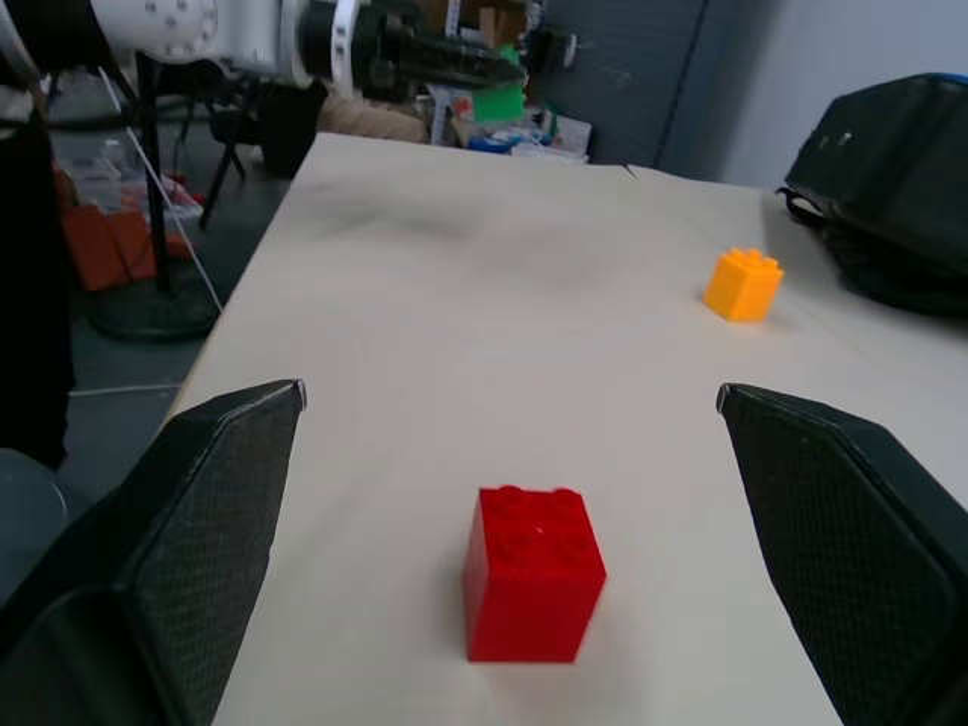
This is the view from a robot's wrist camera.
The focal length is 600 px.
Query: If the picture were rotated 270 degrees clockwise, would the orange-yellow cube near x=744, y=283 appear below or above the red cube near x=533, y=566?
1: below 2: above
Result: 2
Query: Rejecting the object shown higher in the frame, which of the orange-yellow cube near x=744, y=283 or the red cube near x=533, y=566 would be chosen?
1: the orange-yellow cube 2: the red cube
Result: 2
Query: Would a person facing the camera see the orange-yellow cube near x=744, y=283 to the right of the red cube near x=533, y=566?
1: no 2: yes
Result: 1
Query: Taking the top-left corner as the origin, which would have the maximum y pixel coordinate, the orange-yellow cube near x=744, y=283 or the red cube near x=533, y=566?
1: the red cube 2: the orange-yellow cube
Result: 1
